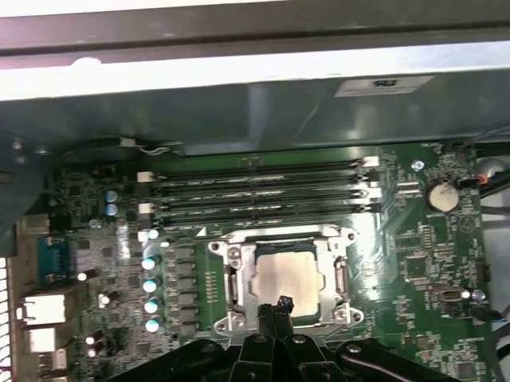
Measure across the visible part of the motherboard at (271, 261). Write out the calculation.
Physical size ~ 31.0 cm
Endpoints: (36, 261), (484, 261)
Size in pixels = 484 - 36 = 448 px
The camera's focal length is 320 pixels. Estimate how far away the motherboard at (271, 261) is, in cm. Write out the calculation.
Distance = focal length * physical size / size in pixels = 320 * 31.0 / 448 = 22.1 cm
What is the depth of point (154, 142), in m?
0.193
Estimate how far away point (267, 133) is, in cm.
17.6
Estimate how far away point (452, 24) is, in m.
0.073
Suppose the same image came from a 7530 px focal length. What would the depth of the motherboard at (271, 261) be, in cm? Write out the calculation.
Distance = focal length * physical size / size in pixels = 7530 * 31.0 / 448 = 521.0 cm
